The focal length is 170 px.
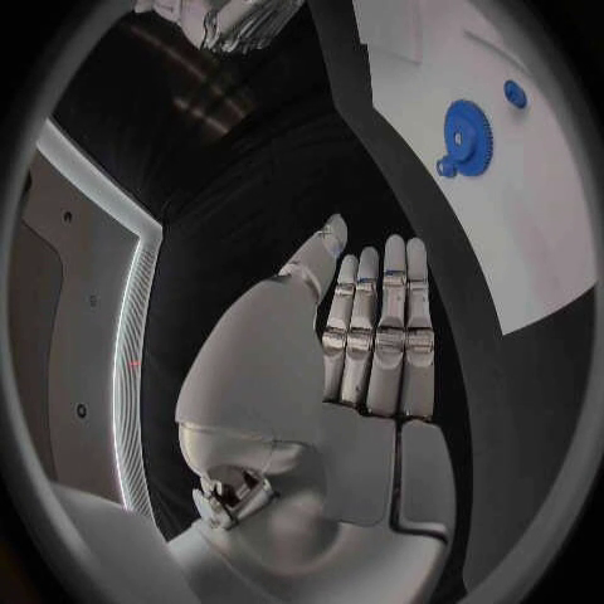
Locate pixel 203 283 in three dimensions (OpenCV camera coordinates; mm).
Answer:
(-603, -93, 914)

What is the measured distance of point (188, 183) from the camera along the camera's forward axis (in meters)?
1.093

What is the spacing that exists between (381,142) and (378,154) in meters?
0.043

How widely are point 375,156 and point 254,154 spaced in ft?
3.248

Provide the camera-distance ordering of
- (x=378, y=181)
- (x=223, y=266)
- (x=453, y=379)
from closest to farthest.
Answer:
1. (x=453, y=379)
2. (x=378, y=181)
3. (x=223, y=266)

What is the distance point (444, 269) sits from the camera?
0.795 feet

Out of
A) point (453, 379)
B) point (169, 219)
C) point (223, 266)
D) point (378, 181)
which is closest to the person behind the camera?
point (453, 379)

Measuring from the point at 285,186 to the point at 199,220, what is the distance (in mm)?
712

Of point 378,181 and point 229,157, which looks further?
point 229,157

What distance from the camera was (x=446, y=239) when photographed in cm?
21.1

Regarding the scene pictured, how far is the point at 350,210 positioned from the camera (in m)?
0.680

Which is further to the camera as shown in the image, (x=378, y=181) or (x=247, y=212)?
(x=247, y=212)

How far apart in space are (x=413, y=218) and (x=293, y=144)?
92.0cm

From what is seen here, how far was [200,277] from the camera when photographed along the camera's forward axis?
3.065 ft

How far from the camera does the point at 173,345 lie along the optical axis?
933 millimetres

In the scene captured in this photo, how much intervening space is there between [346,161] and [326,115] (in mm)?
445

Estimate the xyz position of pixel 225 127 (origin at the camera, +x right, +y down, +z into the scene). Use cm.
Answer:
(-53.3, -94.7, 85.4)

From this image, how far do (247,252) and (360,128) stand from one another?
0.666m

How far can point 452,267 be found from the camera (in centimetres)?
21.6

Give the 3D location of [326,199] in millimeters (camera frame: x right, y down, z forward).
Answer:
(97, -380, 730)

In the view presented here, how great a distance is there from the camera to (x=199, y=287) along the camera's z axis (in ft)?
3.026

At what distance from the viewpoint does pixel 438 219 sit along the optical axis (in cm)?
21.3
